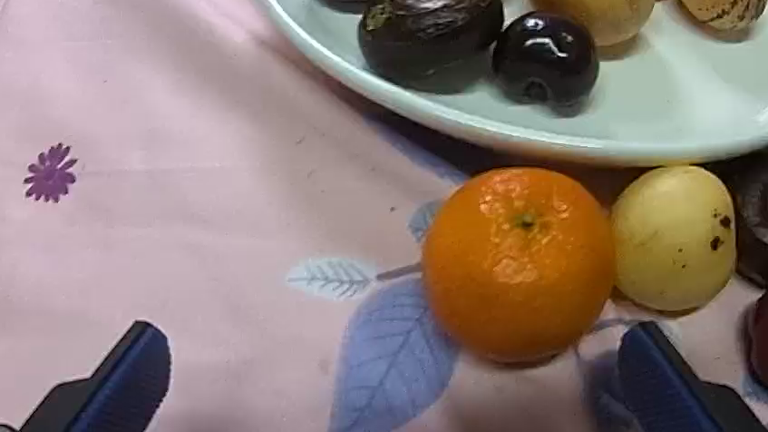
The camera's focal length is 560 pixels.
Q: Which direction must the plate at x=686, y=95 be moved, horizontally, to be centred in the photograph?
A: Left
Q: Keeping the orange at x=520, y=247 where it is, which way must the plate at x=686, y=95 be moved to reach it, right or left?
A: Left
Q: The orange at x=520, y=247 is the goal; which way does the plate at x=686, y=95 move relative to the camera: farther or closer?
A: Closer
